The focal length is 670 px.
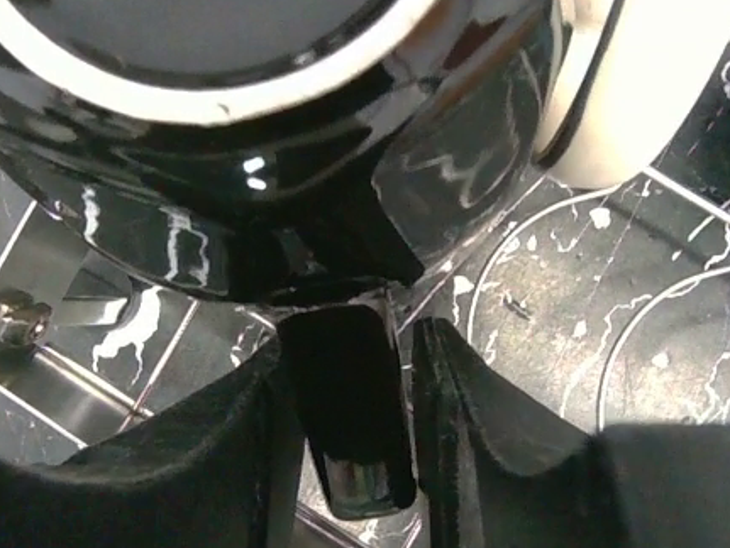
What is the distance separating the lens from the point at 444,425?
0.088 metres

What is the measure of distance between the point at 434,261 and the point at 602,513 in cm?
5.7

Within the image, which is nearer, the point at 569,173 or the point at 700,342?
the point at 569,173

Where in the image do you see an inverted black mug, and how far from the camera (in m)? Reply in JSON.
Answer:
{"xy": [195, 12], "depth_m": 0.067}

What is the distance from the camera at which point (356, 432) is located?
127 mm

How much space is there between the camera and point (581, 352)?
20.7 cm

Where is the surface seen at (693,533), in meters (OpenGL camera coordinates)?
(0.015, -0.012, -0.031)

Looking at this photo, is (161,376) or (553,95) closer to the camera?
(553,95)

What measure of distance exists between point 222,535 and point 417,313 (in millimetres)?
151

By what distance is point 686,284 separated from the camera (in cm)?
20.5

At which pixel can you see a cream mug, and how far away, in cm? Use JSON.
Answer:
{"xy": [619, 12], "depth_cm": 8.2}

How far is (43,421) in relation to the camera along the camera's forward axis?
223 mm

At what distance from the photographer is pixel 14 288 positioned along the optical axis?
0.495 ft

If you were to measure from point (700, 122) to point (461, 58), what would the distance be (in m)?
0.169

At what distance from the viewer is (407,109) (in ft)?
0.229

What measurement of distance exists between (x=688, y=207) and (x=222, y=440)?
0.178m

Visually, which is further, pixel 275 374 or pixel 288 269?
pixel 275 374

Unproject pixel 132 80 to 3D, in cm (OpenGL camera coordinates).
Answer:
(-2.3, 1.9, -6.7)

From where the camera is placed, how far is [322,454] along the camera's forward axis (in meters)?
0.130
